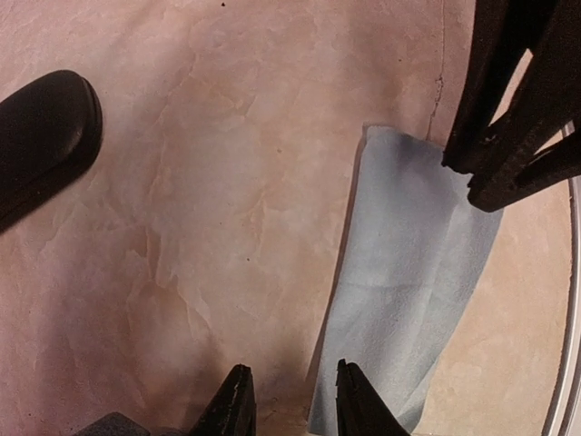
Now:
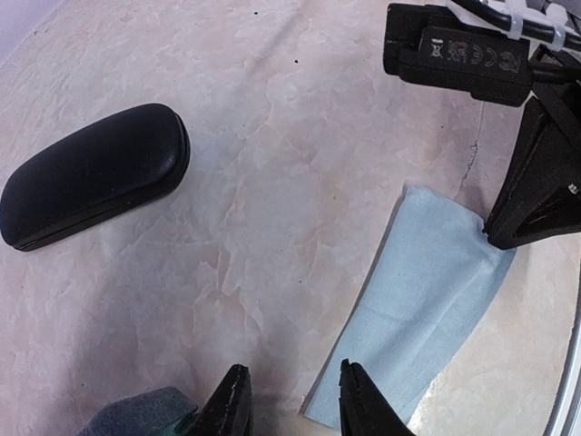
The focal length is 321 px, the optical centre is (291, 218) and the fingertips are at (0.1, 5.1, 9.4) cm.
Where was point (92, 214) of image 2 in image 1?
[2, 214]
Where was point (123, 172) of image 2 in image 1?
[27, 157]
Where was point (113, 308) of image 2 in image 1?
[43, 321]
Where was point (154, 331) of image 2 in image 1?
[89, 343]
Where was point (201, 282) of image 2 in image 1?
[130, 275]
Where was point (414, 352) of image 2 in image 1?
[416, 326]
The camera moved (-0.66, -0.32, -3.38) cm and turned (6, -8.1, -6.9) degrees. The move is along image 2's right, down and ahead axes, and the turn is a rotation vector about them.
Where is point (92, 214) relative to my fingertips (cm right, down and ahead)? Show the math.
Match in image 1: (2, 214)
Lens distortion: too large to triangulate
Depth ≈ 16.6 cm
Right of the camera ≈ -11.9 cm
Down from the camera ≈ -0.2 cm
From the fingertips = (right, down, depth) - fingertips = (-11.9, -0.2, 16.6) - (0.1, 5.1, 9.4) = (-12.0, -5.3, 7.2) cm
Between the fingers? no
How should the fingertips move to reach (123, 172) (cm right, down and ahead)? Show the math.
Match in image 1: (27, 157)
Lens distortion: too large to triangulate
Depth ≈ 16.4 cm
Right of the camera ≈ -9.6 cm
Down from the camera ≈ -2.6 cm
From the fingertips = (right, down, depth) - fingertips = (-9.6, -2.6, 16.4) - (0.1, 5.1, 9.4) = (-9.7, -7.7, 7.0) cm
Between the fingers? no
